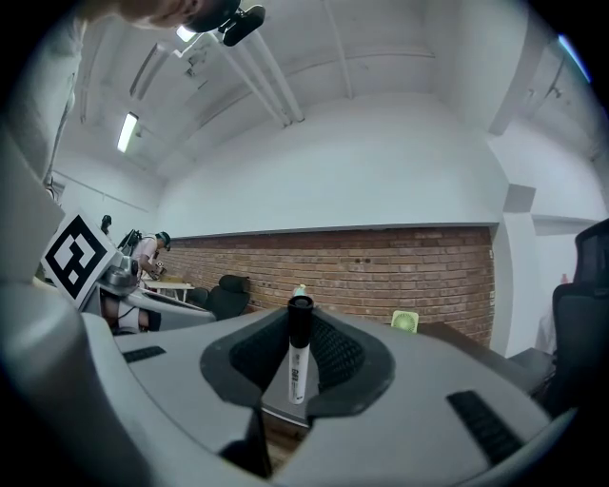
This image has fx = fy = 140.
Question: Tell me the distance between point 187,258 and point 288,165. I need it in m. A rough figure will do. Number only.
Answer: 1.99

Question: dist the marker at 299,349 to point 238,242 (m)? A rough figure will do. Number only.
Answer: 1.56

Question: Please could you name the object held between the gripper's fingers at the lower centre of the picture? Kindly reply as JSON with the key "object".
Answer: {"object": "marker pen"}

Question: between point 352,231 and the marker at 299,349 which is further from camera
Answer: point 352,231

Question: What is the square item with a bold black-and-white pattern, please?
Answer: A fiducial marker tag

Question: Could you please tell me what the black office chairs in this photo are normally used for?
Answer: Sitting on

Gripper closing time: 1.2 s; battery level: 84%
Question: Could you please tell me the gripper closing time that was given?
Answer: The gripper closing time is 1.2 s.

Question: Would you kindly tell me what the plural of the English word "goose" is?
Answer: Geese

